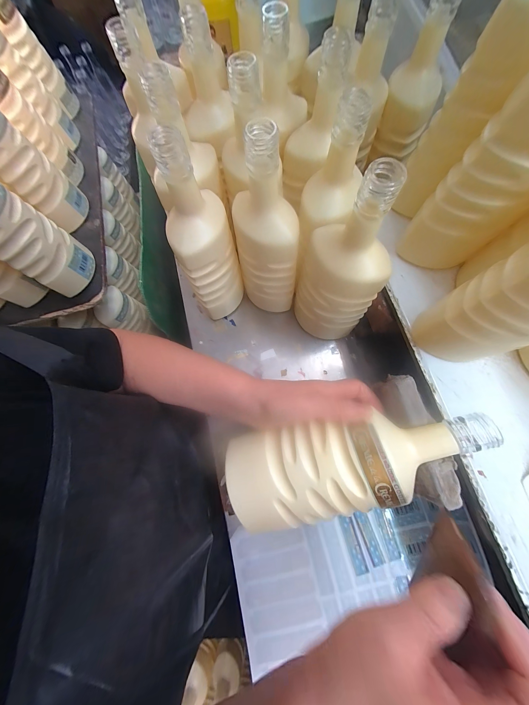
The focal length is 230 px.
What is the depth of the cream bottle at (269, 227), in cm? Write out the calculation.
Endpoints: (248, 123), (280, 313)
Actual span ≈ 26.1 cm
Apparent span = sqrt((280 - 248)^2 + (313 - 123)^2) = 193 px
Depth = focal length * actual span / apparent span = 230 * 26.1 / 193 = 31.1 cm
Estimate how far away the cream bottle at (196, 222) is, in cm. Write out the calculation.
Endpoints: (170, 127), (221, 319)
Actual span ≈ 26.9 cm
Apparent span = sqrt((221 - 170)^2 + (319 - 127)^2) = 199 px
Depth = focal length * actual span / apparent span = 230 * 26.9 / 199 = 31.1 cm
